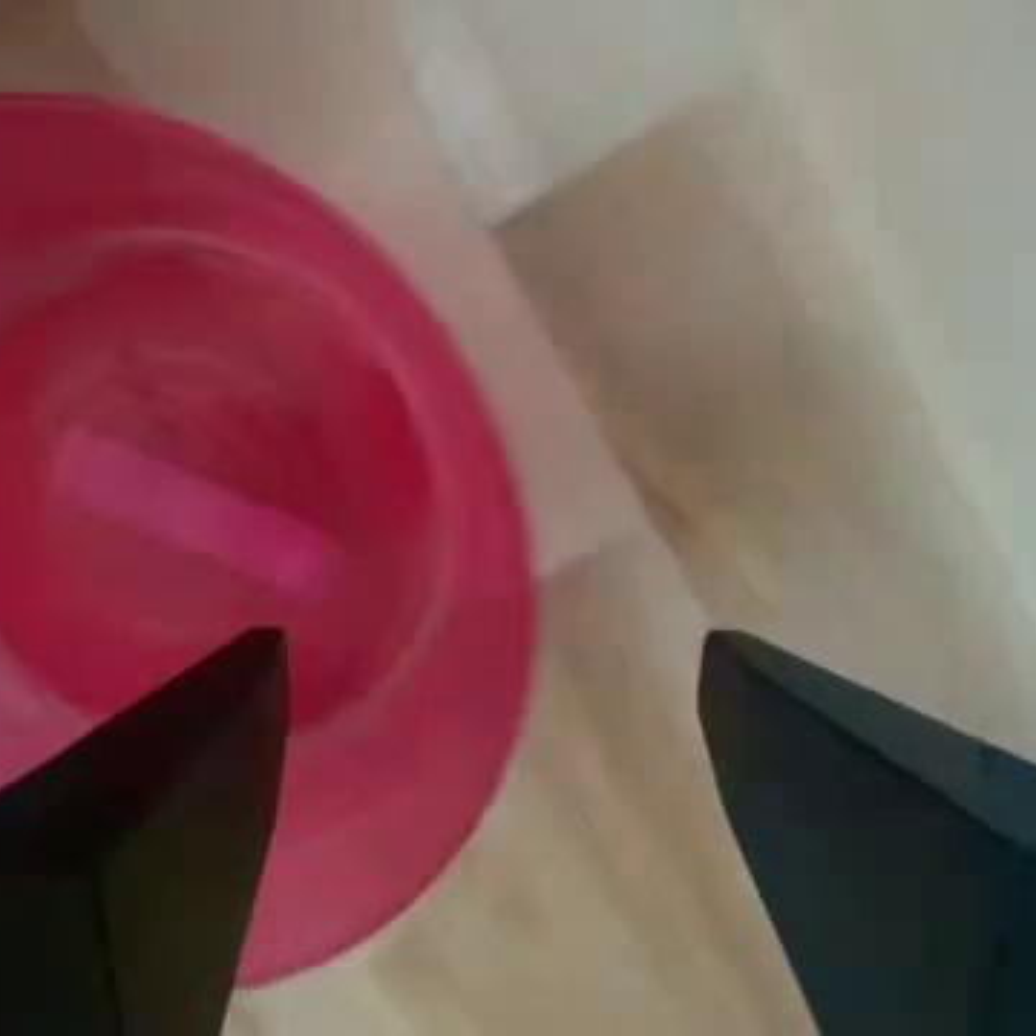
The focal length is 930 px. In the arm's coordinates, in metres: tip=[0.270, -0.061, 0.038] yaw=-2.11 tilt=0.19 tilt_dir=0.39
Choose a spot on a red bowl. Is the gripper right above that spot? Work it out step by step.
Red bowl: at (70, 493)
Going straight down, the gripper lands at: (524, 550)
Gap right in the picture ~ -0.082 m
Gap up in the picture ~ 0.008 m
Picture right, in the arm's axes = (cos(yaw), sin(yaw)) = (cos(-2.11), sin(-2.11)) = (-0.513, -0.858)
Picture up, in the arm's axes = (-sin(yaw), cos(yaw)) = (0.858, -0.513)
Move = gap right * picture right + gap up * picture up = -0.082 * (-0.513, -0.858) + 0.008 * (0.858, -0.513) = (0.049, 0.066) m
Target = tip + move = (0.270, -0.061) + (0.049, 0.066) = (0.319, 0.005) m
Length of the move = sqrt(0.049**2 + 0.066**2) = 0.082 m
Lined up (within 0.02 m)? 0.082 >= 0.02, so no
